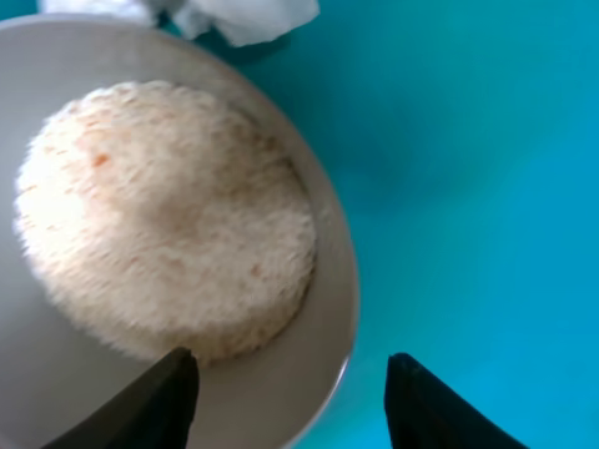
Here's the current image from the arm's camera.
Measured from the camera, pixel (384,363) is 15.2 centimetres away.
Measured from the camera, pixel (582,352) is 14.5 centimetres away.
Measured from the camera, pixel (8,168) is 11.9 centimetres away.
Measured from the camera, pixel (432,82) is 12.3 centimetres away.
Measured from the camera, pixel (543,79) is 12.1 centimetres away.
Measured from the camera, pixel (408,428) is 8.1 centimetres away.
